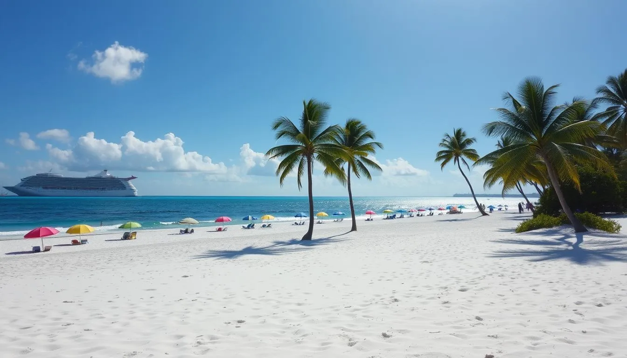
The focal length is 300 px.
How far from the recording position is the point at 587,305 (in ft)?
14.5

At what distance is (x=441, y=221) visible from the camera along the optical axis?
29.8 m

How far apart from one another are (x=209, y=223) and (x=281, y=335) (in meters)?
41.5

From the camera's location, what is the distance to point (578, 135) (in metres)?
13.4

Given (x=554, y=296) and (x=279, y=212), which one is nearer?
(x=554, y=296)

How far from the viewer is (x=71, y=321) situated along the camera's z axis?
4.67 meters

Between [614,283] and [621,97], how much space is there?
25727 millimetres

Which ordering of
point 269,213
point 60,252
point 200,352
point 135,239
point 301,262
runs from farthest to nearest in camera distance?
1. point 269,213
2. point 135,239
3. point 60,252
4. point 301,262
5. point 200,352

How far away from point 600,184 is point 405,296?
23.8 meters

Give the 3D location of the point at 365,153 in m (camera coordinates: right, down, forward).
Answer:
(3.67, -1.78, 21.22)

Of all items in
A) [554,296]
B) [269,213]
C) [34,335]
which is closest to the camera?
[34,335]

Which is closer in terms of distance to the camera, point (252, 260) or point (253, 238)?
point (252, 260)

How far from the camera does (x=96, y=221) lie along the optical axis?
137 ft

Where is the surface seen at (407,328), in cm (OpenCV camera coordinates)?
(120, 193, 390)

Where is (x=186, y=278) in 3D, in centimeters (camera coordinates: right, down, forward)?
(-314, 248, 753)

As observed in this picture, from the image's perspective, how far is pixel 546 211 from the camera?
20938 mm

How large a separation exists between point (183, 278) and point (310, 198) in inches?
411

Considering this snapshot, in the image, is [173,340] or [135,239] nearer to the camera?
[173,340]

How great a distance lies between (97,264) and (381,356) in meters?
11.2

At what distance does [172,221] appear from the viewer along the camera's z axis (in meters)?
43.8

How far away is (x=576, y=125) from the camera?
12.9 metres

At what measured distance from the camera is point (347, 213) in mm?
72125

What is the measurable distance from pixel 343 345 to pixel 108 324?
11.5 ft
